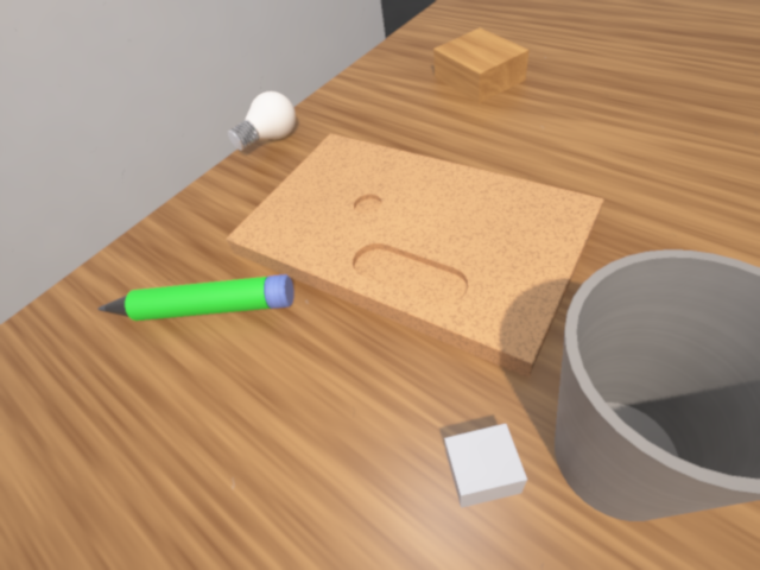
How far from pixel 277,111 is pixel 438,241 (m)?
0.175
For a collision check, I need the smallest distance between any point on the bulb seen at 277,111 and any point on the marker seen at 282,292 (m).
0.128
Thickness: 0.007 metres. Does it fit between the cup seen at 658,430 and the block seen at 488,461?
yes
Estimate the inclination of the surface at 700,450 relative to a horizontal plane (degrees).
83
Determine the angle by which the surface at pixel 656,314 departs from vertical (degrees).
7
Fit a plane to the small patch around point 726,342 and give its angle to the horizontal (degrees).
83
